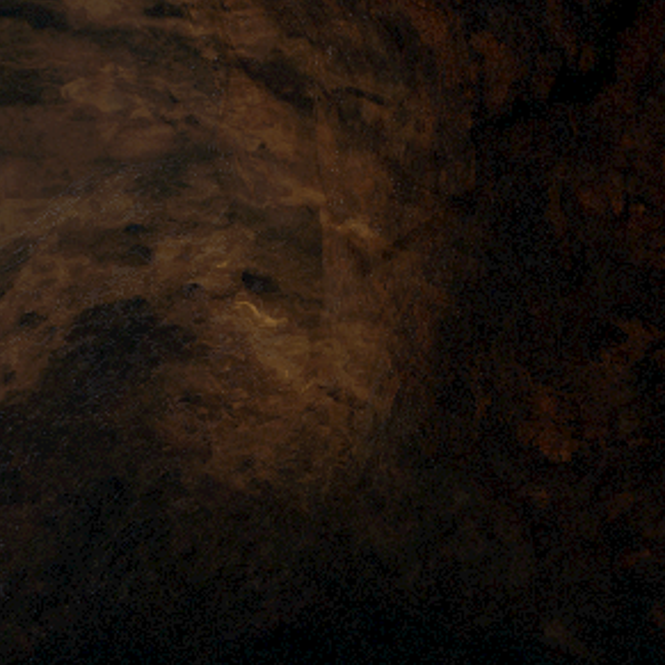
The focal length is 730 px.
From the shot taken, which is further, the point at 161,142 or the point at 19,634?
the point at 161,142

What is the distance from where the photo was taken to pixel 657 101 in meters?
1.91

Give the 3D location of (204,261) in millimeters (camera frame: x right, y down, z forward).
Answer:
(-898, -498, 5395)

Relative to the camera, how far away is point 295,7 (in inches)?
165

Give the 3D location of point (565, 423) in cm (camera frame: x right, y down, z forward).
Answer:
(83, 32, 251)

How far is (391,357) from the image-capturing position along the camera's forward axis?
367cm

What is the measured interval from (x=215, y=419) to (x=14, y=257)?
2696 millimetres

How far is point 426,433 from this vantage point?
10.1ft

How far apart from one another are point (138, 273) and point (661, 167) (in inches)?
161

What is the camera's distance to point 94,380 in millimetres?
4619

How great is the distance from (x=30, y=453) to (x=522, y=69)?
10.8 feet

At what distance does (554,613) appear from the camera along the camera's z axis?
8.90 feet

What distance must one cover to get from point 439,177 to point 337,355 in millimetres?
1307

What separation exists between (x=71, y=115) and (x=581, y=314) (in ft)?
18.2

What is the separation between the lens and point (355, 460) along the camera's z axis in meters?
3.66

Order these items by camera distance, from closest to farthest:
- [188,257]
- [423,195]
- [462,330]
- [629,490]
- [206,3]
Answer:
[629,490]
[462,330]
[423,195]
[206,3]
[188,257]

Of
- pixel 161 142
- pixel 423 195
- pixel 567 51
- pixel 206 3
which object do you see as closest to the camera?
pixel 567 51

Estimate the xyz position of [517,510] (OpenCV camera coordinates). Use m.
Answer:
(0.70, 0.67, 2.65)

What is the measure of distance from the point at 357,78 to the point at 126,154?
3493mm

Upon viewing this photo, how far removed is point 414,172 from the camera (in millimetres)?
3698

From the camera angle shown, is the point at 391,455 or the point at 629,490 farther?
the point at 391,455

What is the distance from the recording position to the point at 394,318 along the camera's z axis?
3.82 m

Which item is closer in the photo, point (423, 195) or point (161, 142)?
point (423, 195)
